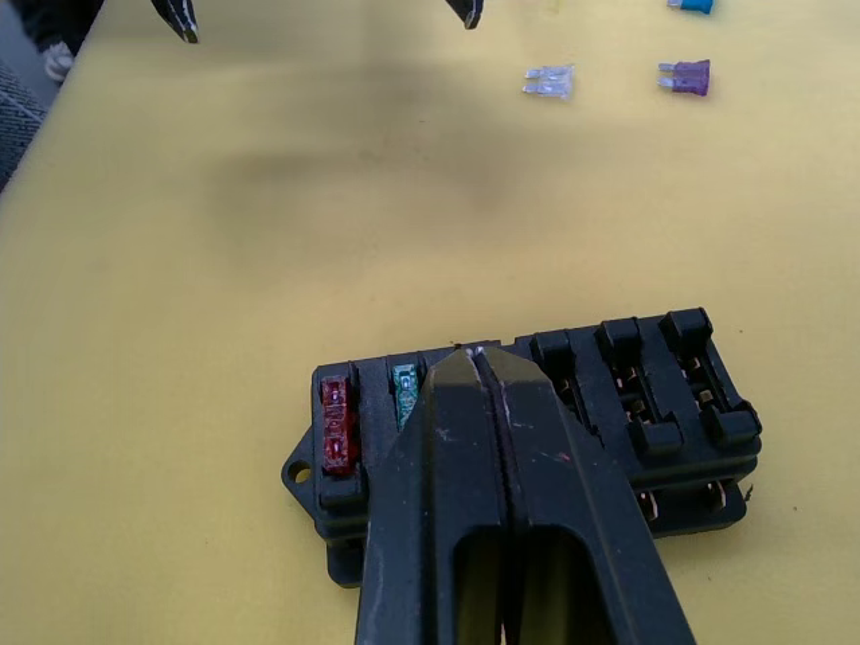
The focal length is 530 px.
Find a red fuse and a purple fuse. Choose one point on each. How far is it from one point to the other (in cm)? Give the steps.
Red fuse: pixel (339, 437), depth ≈ 10.9 cm
Purple fuse: pixel (688, 77), depth ≈ 21.5 cm
Difference in the image plane ≈ 17.6 cm
Depth difference = 21.5 − 10.9 = 10.6 cm
Straight-line distance = √(difference in the image plane² + depth difference²) = √(17.6² + 10.6²) = 20.5 cm
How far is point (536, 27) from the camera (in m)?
0.24
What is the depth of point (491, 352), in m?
0.10
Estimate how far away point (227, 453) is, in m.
0.14
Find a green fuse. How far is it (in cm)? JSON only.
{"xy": [405, 375], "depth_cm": 11.8}
